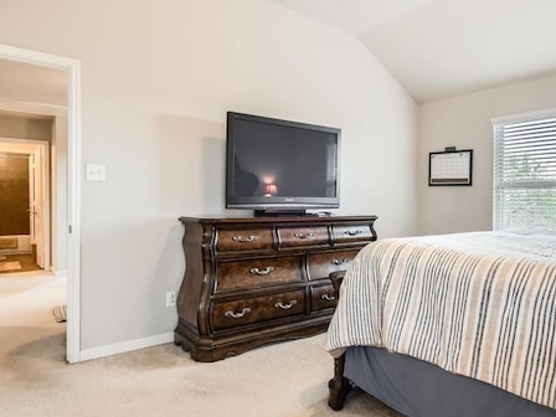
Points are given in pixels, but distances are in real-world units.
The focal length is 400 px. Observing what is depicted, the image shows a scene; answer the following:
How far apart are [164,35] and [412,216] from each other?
139 inches

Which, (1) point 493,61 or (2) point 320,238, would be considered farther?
(1) point 493,61

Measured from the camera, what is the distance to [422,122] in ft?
16.4

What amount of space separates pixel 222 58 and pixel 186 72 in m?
0.37

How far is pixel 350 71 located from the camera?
14.0 ft

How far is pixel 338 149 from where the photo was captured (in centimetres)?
368

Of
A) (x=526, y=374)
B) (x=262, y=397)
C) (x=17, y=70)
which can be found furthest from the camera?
(x=17, y=70)

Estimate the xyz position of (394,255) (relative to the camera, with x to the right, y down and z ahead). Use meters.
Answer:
(0.54, 0.22, 1.89)

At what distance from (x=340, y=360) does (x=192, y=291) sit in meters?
1.20

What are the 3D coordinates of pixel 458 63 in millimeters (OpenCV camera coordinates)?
(1866, -1505, 4172)

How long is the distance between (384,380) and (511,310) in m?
0.72

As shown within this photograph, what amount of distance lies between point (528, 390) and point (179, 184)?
245 cm

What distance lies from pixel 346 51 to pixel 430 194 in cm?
199

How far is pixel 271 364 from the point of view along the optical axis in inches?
104

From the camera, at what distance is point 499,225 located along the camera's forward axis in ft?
14.2

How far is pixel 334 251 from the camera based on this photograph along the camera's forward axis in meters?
3.33

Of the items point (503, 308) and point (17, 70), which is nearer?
point (503, 308)

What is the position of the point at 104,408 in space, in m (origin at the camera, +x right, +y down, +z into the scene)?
(-0.90, 1.04, 2.04)

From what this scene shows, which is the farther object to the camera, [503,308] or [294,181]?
[294,181]

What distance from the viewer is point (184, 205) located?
3.08 m

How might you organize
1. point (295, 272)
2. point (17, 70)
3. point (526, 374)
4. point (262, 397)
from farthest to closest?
point (17, 70), point (295, 272), point (262, 397), point (526, 374)

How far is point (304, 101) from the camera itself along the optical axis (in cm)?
386

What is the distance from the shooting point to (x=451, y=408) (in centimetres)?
168
